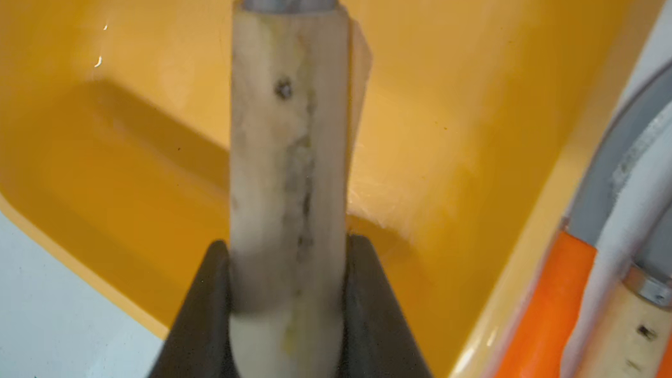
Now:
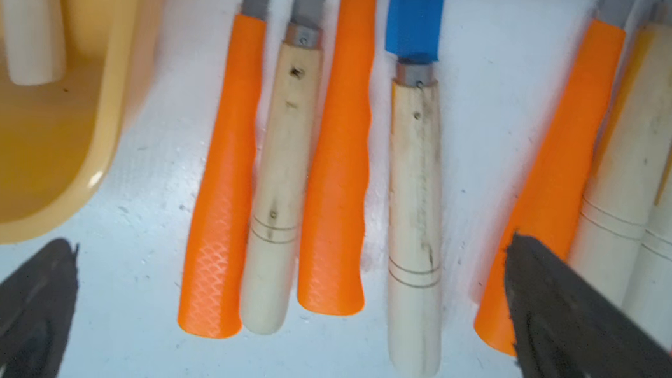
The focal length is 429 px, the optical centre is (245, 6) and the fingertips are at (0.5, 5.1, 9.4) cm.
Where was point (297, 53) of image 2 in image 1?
[649, 310]
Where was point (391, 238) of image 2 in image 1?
out of view
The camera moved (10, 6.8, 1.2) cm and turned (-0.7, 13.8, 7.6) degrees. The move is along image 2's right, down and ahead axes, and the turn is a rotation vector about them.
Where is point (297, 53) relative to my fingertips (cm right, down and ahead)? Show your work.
Match in image 1: (649, 310)
Lens distortion: small
With the camera's turn undone = (649, 310) rotated by (0.7, -13.8, -7.6) degrees = (513, 211)
Shift in x = 513 - 297 = 216 px
Pixels from centre = 513 - 245 = 268 px
Depth = (focal length × move right - pixels from centre × move ahead) / shift = (429 × 10 - 268 × 1.2) / 216 = (4290 - 321.6) / 216 = 3968.4 / 216 = 18.4 cm
Right of the camera = (x - centre x) × depth / focal length = (297 - 245) × 18.4 / 429 = 2.2 cm
Down from the camera = (y - centre y) × depth / focal length = (53 - 6) × 18.4 / 429 = 2.0 cm
From the fingertips = (right, down, depth) - fingertips = (2.2, 2.0, 18.4) - (0.5, 5.1, 9.4) = (1.7, -3.1, 9.0) cm
Between the fingers? no
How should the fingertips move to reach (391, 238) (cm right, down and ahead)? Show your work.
Match in image 1: out of view, so can't triangulate
Depth ≈ 18.9 cm
Right of the camera ≈ 6.4 cm
Down from the camera ≈ 9.6 cm
From the fingertips = (right, down, depth) - fingertips = (6.4, 9.6, 18.9) - (0.5, 5.1, 9.4) = (5.9, 4.5, 9.5) cm
Between the fingers? no
